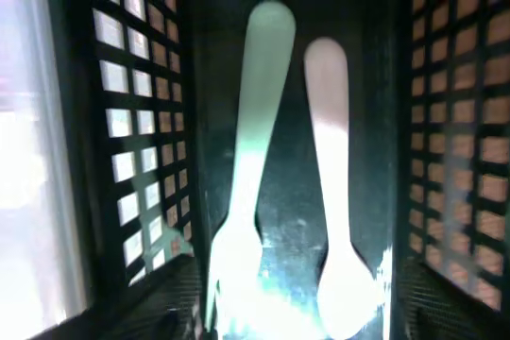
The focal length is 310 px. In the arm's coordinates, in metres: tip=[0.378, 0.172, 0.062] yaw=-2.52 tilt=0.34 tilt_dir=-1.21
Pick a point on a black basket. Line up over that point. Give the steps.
Black basket: at (452, 142)
Spot straight below the gripper: (287, 222)
Error right in the picture ≈ 0.065 m
Error up in the picture ≈ 0.043 m
Picture right, in the arm's axes = (cos(yaw), sin(yaw)) = (cos(-2.52), sin(-2.52)) = (-0.813, -0.582)
Picture up, in the arm's axes = (-sin(yaw), cos(yaw)) = (0.582, -0.813)
Move = error right · picture right + error up · picture up = 0.065 · (-0.813, -0.582) + 0.043 · (0.582, -0.813) = (-0.028, -0.073) m
Goal = tip + move = (0.378, 0.172) + (-0.028, -0.073) = (0.350, 0.099) m
Distance to move = √((-0.028)² + (-0.073)²) = 0.078 m
Lined up already (within 0.02 m)? 0.078 ≥ 0.02, so no
